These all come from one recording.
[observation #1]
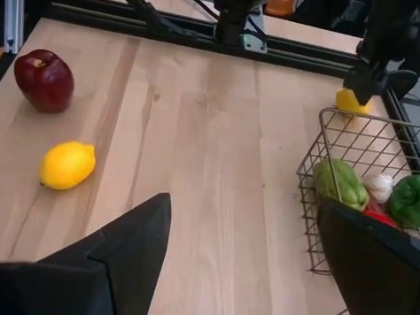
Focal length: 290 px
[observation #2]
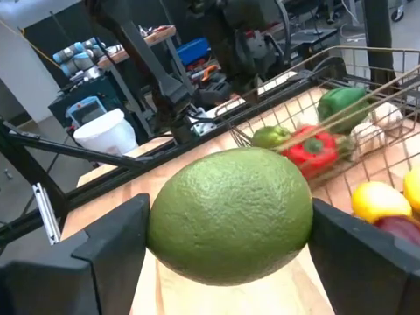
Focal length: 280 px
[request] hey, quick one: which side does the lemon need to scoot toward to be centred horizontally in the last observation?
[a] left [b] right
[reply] [a] left
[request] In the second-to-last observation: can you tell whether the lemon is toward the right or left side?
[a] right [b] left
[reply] [b] left
